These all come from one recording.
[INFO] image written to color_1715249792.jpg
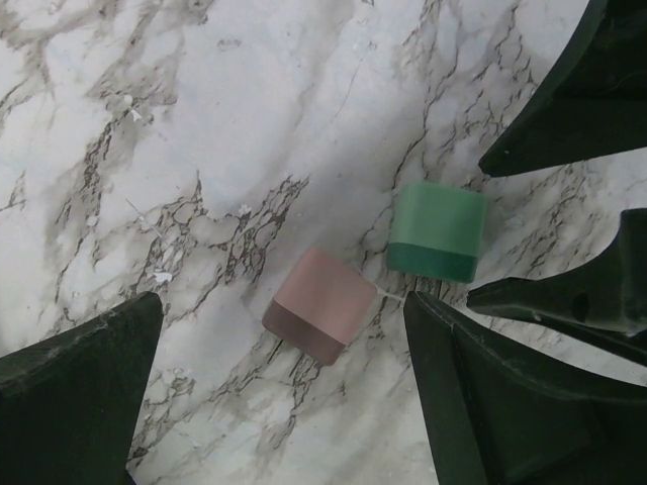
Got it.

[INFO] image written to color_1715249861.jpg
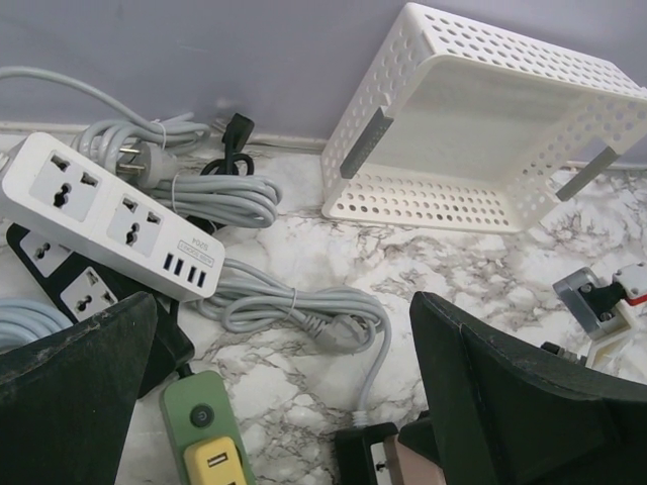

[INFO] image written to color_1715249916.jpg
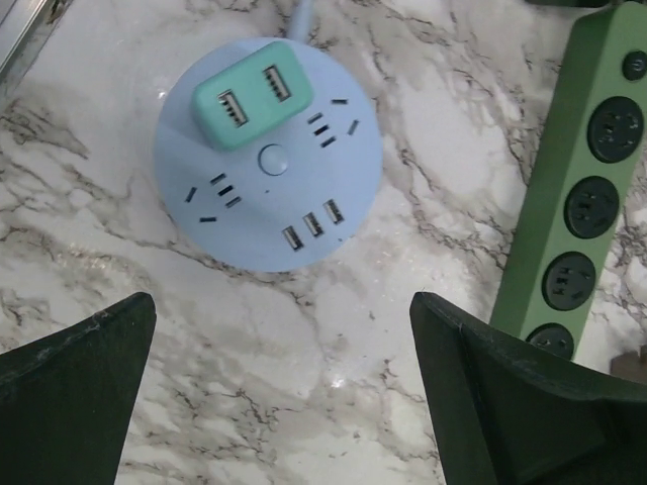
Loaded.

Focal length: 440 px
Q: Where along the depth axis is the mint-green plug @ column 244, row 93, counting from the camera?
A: Approx. 15.2 cm
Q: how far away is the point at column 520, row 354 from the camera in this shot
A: Approx. 9.3 cm
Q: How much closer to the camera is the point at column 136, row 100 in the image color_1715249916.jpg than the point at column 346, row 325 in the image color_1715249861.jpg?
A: 17.8 cm
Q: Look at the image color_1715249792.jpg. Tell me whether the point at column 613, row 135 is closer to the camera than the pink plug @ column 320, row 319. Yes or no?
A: Yes
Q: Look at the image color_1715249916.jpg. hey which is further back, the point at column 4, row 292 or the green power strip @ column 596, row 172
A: The green power strip @ column 596, row 172
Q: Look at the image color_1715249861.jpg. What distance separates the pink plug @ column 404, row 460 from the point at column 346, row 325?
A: Approx. 11.5 cm
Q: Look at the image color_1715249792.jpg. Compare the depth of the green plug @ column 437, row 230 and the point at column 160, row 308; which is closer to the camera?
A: The point at column 160, row 308
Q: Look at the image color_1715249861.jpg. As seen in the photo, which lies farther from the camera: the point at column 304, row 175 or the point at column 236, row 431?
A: The point at column 304, row 175
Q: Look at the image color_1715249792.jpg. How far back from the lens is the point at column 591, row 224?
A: Approx. 24.9 cm
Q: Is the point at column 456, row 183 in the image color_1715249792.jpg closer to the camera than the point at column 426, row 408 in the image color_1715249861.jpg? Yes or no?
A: Yes
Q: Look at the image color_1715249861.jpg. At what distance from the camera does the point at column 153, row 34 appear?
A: Approx. 34.5 cm
